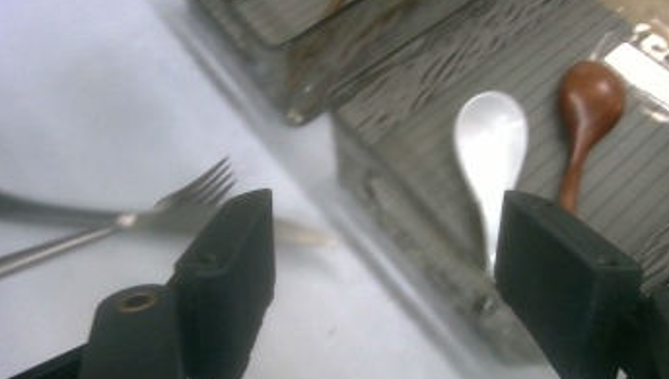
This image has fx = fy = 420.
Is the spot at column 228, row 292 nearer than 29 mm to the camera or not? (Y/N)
N
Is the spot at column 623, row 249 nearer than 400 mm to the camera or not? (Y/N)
Y
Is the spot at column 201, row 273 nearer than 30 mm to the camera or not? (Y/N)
N
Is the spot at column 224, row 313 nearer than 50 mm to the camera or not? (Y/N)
N
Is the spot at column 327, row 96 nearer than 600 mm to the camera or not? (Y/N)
Y
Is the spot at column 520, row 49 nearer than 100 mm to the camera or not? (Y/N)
N
